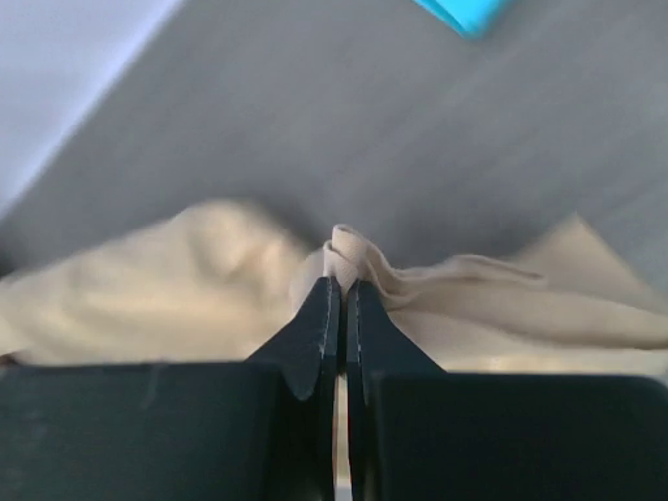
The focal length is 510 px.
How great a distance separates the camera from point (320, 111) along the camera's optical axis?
17.41 inches

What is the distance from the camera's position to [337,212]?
438 mm

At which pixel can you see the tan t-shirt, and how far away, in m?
(171, 294), 0.449 m

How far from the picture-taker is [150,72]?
553 mm

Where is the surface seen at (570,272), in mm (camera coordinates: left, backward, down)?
(-160, -338, 15)

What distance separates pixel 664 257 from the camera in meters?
0.315

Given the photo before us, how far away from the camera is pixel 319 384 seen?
7.3cm

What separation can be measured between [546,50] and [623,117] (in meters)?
0.071

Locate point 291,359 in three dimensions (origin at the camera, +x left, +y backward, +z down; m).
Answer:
(0.007, -0.086, 0.018)

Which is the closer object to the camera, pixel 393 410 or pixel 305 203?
pixel 393 410

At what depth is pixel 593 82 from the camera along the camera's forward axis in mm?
332

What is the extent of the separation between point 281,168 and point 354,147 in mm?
77

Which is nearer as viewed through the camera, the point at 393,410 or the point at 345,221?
the point at 393,410

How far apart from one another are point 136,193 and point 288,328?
20.37 inches

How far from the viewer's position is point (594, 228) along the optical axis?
1.100 ft

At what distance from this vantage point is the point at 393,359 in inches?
3.38

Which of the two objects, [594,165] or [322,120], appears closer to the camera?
[594,165]

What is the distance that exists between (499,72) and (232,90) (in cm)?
25.7
